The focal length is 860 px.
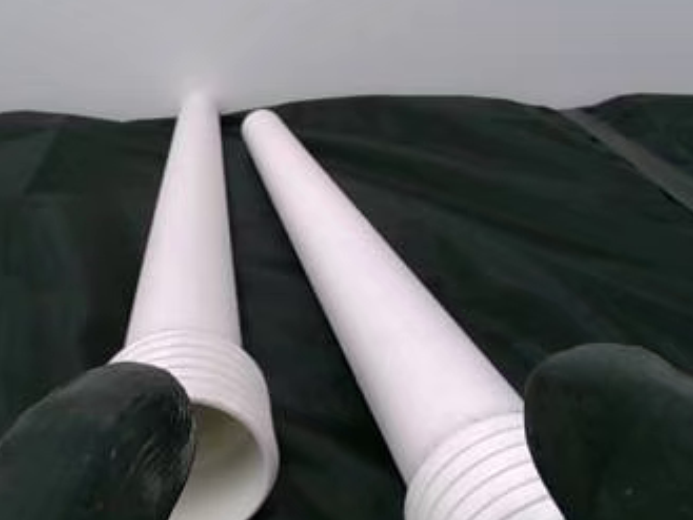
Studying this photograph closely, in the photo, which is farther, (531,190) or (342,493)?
(531,190)

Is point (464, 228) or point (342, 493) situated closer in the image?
point (342, 493)

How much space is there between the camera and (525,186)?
421 millimetres

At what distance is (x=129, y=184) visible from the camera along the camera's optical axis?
42.2 centimetres

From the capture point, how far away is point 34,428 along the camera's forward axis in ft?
0.244

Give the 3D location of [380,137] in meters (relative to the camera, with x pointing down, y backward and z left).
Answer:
(-0.068, -0.481, -0.018)

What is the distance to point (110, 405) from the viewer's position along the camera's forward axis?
0.080 m

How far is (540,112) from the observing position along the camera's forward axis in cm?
52.0

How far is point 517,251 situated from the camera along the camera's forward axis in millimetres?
355

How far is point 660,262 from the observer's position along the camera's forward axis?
0.346 m

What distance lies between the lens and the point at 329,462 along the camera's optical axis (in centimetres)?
22.2

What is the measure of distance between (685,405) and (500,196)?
339 millimetres

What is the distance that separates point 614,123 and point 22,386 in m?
0.383

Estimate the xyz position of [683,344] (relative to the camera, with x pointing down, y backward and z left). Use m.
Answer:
(0.028, -0.290, -0.111)

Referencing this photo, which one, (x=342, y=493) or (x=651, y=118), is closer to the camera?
(x=342, y=493)

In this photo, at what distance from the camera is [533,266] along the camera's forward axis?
34.2 cm

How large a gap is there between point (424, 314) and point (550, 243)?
0.470ft

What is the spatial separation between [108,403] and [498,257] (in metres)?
0.282

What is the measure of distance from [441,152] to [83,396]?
15.55 inches

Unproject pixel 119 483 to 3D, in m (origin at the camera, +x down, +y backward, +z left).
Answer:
(0.019, -0.073, 0.020)

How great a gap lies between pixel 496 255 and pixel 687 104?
0.239 meters
